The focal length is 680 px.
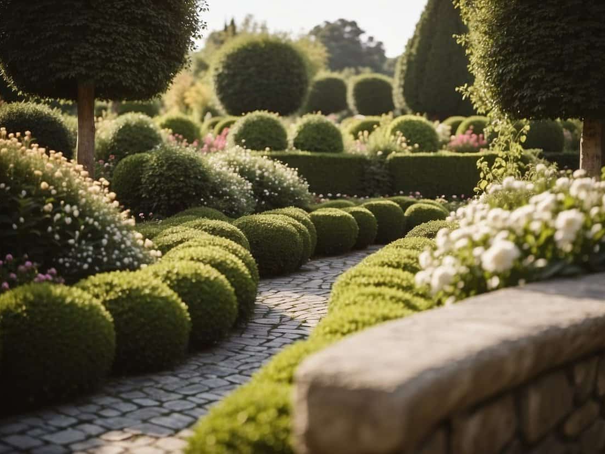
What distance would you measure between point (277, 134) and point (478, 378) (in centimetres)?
1449

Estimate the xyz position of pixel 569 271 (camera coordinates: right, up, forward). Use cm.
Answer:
(146, -24, 373)

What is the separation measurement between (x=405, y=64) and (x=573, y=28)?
19289mm

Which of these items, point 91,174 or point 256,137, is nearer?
point 91,174

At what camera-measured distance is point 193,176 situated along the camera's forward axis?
415 inches

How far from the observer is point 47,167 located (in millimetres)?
6189

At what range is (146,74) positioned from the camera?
1014cm

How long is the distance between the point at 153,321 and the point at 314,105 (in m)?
31.5

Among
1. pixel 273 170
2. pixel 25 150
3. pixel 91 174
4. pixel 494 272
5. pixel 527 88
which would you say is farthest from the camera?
pixel 273 170

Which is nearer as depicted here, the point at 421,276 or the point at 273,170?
the point at 421,276

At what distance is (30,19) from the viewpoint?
9712 mm

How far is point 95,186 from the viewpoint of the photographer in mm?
6501

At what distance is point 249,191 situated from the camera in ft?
38.7

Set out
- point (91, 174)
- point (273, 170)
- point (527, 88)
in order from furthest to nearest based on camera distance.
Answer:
point (273, 170)
point (91, 174)
point (527, 88)

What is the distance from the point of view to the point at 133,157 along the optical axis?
36.2 feet

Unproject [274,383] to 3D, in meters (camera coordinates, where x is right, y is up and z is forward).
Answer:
(-0.13, -0.73, 3.22)

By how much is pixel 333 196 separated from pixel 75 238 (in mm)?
10359

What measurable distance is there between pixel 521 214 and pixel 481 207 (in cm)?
113

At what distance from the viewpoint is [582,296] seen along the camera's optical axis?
131 inches

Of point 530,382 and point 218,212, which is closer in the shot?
point 530,382

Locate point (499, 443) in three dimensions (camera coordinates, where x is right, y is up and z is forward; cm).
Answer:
(76, -83, 261)

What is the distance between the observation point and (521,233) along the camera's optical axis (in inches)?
154

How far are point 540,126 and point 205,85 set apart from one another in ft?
65.2
